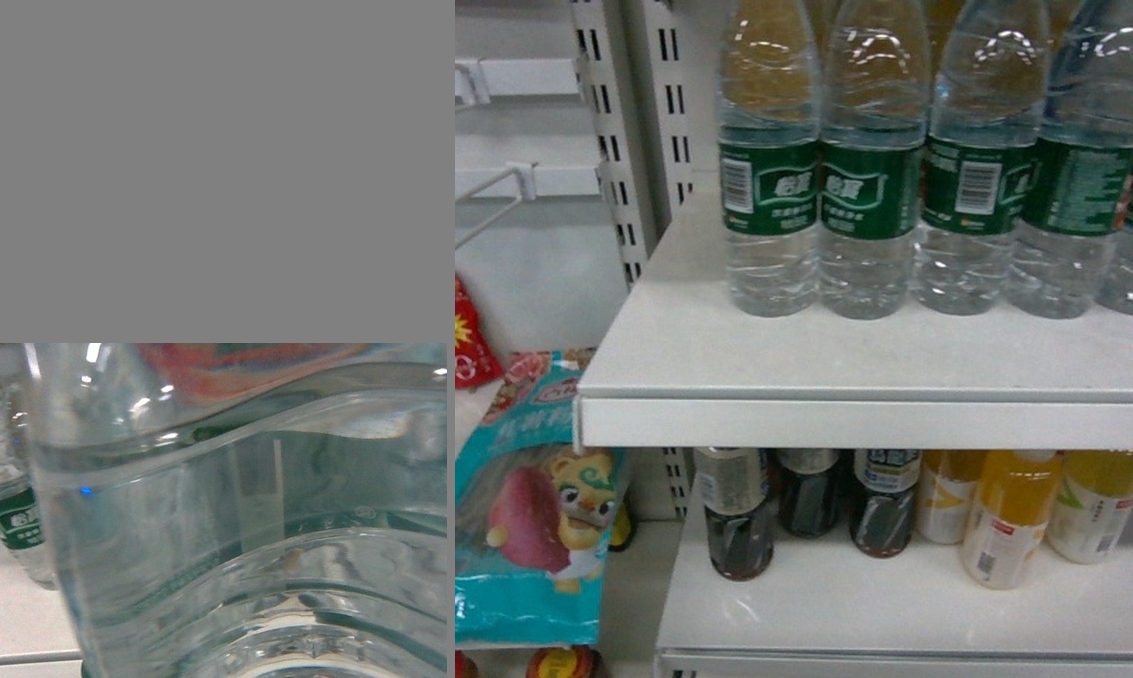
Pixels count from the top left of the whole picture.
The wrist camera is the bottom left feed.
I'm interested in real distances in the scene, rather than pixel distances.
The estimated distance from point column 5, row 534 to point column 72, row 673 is 5.5 inches.
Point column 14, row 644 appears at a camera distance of 13.9 inches.
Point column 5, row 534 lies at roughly 14.0 inches from the camera.
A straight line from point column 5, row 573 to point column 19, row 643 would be 5.0 inches long.
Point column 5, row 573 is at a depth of 17.7 inches.
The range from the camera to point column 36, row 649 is 13.4 inches.
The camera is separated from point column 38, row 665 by 13.2 inches.
